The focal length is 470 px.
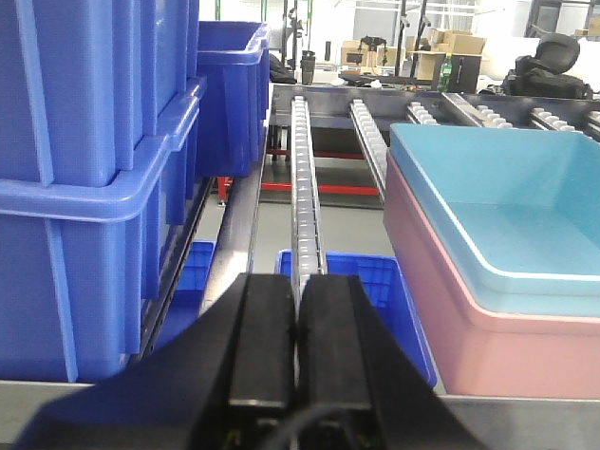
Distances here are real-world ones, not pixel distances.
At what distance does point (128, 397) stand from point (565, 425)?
1.378 feet

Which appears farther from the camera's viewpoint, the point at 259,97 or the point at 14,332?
the point at 259,97

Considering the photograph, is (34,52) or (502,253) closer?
(34,52)

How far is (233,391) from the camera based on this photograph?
0.08m

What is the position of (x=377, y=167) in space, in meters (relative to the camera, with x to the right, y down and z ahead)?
(0.129, -0.096, 0.785)

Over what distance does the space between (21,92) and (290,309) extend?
21.4cm

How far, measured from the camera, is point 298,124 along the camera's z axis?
3.362ft

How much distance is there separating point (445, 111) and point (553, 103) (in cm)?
31.7

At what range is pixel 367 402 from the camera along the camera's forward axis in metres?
0.07

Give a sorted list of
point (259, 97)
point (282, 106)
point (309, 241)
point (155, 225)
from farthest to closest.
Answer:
point (282, 106), point (259, 97), point (309, 241), point (155, 225)

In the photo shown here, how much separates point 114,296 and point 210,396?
0.28 m

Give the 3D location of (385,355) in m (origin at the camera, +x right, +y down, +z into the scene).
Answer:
(0.016, 0.024, 0.088)

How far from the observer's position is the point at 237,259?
20.59 inches

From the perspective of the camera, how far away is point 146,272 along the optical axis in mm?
407

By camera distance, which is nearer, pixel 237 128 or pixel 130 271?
pixel 130 271

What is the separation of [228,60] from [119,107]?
330mm

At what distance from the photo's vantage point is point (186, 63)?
1.667 feet

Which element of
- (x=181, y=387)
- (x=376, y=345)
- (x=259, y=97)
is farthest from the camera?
(x=259, y=97)

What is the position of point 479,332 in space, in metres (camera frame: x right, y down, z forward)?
(0.131, 0.079, 0.352)

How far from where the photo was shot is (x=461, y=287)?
36.2 cm

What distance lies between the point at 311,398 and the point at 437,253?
14.09 inches

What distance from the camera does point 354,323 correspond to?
0.322 feet

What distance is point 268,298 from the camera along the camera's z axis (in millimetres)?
108
